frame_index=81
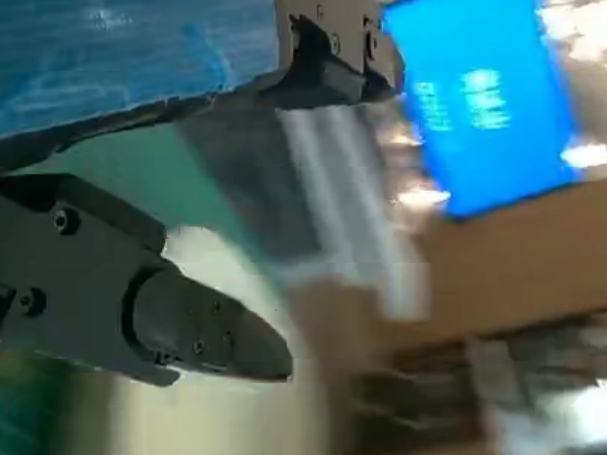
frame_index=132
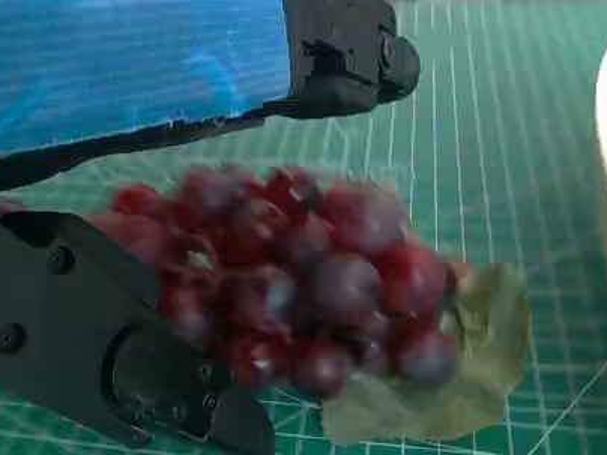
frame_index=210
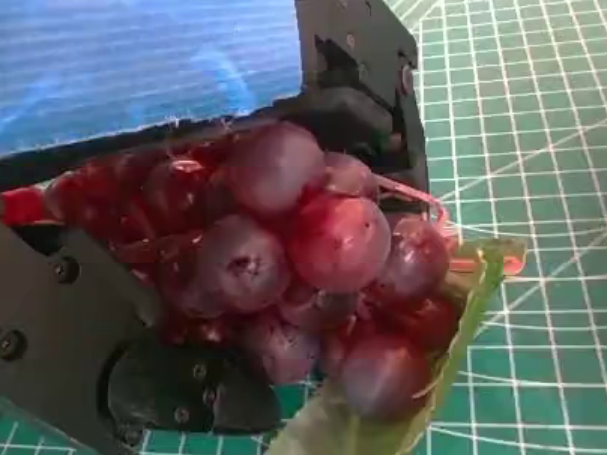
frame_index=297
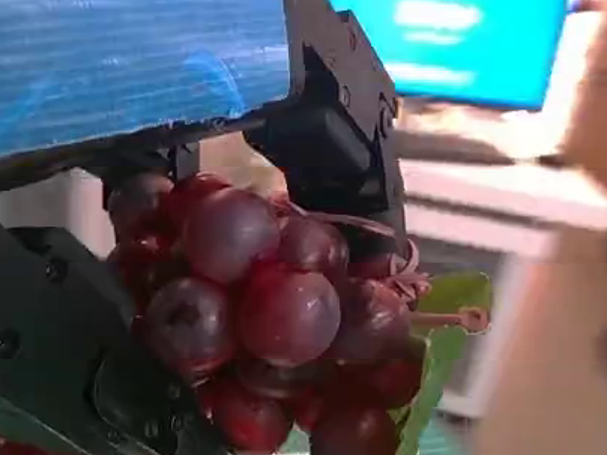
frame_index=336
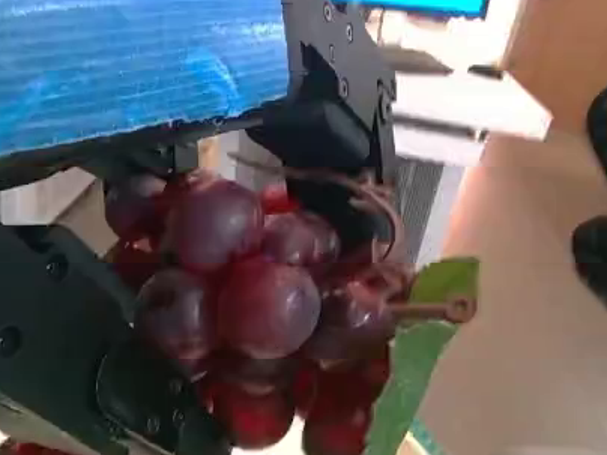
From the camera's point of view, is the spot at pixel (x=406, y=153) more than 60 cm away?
Yep.
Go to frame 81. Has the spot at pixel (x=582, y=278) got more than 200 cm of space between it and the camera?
Yep.
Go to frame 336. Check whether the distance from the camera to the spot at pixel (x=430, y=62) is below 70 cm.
Nope.
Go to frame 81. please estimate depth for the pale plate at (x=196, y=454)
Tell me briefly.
The depth is 40.2 cm.
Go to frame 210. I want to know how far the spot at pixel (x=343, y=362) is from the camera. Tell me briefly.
The spot at pixel (x=343, y=362) sits about 12.2 cm away.
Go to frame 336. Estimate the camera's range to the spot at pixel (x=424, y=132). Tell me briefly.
Roughly 117.7 cm from the viewpoint.
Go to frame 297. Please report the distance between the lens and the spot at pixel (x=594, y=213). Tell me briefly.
Estimated at 114.7 cm.
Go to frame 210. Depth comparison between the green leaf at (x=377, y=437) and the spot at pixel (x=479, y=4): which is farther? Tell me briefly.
The spot at pixel (x=479, y=4) is farther.
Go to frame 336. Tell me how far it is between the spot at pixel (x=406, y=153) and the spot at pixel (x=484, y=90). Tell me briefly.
Close to 23.4 cm.
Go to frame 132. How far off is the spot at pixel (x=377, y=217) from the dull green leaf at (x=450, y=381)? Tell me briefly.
Straight line: 5.5 cm.
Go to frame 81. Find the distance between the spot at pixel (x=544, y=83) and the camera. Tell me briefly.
The camera is 131.7 cm from the spot at pixel (x=544, y=83).
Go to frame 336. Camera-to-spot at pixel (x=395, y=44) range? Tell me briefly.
Roughly 139.0 cm from the viewpoint.
